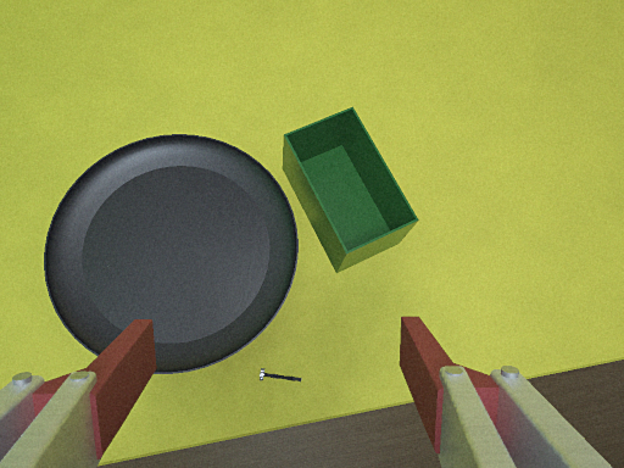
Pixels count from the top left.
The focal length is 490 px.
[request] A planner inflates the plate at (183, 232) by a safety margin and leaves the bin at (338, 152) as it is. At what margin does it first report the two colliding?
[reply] 0.4 in.
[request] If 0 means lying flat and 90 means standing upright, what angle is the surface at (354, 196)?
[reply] 0 degrees.
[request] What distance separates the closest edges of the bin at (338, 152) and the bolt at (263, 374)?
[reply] 3.5 in.
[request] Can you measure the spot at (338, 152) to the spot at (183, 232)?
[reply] 6.1 in.
